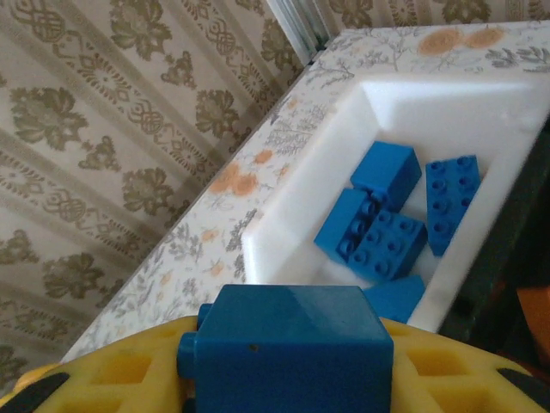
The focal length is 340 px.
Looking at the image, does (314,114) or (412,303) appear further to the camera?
(314,114)

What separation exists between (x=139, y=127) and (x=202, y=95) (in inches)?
3.62

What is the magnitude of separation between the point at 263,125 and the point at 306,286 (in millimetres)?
348

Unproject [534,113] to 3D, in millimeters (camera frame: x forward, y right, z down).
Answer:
(152, 117, -43)

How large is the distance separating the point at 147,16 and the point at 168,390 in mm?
413

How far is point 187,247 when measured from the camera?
1.181 ft

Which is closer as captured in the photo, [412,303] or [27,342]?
[412,303]

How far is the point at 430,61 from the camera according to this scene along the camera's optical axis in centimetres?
32.1

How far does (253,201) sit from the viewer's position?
1.128 ft

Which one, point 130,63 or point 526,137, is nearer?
point 526,137

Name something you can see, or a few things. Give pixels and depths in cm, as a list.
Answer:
- blue lego [288, 343]: 6.4 cm
- white bin [302, 194]: 22.4 cm

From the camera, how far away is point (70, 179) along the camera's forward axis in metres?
0.381

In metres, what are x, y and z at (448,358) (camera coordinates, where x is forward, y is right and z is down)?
(0.071, 0.036, 0.032)

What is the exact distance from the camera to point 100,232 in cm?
42.3

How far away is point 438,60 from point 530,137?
0.205 m

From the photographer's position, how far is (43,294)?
40.5 centimetres

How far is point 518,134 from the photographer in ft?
0.493

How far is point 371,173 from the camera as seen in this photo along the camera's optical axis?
0.240 metres
